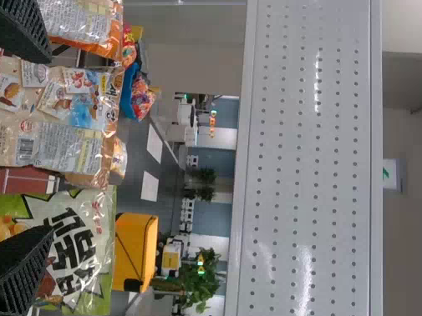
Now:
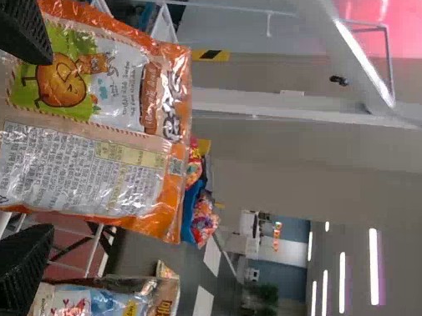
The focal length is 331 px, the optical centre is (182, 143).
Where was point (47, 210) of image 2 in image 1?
[56, 35]
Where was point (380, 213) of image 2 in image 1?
hidden
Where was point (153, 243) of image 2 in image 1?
hidden
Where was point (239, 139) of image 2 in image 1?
[168, 26]
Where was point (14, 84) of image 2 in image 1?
out of view
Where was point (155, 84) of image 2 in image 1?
out of view
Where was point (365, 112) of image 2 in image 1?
out of view
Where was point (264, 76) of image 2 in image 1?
out of view
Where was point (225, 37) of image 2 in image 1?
out of view
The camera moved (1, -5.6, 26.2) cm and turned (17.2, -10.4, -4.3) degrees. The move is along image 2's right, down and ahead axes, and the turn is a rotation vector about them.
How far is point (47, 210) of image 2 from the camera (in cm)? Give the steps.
Same point in image 1: (56, 35)
Lens distortion: small
Corrected for the turn = (56, 35) rotated by (-17.2, 10.4, 4.3) degrees = (130, 135)
Shift in x = 130 − 47 = 83 px
Pixels from centre = 130 − 182 = -52 px
Depth = (focal length × move right − pixels from centre × move ahead) / shift = (331 × 1 − (-52) × 26.2) / 83 = (331 − (-1362.4)) / 83 = 1693.4 / 83 = 20.4 cm
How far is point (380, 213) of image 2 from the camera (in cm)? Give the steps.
Same point in image 1: hidden, so can't triangulate
Depth by eye ≈ 173.6 cm
